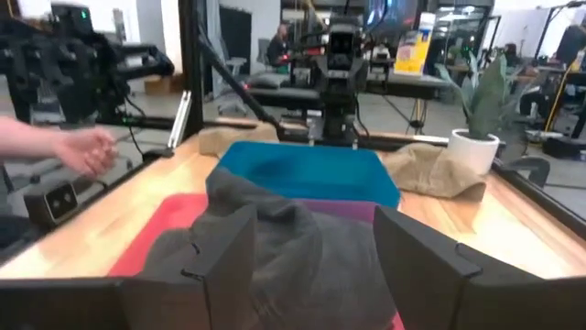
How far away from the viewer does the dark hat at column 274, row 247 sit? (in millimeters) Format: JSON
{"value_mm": 243}
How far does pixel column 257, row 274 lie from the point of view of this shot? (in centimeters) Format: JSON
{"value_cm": 22.0}
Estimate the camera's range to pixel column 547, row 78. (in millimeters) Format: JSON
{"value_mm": 3439}
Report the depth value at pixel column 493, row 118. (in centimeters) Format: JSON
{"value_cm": 60.3}
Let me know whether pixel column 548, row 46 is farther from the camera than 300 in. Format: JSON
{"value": false}
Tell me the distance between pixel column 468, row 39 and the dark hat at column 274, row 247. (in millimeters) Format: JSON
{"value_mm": 5286}
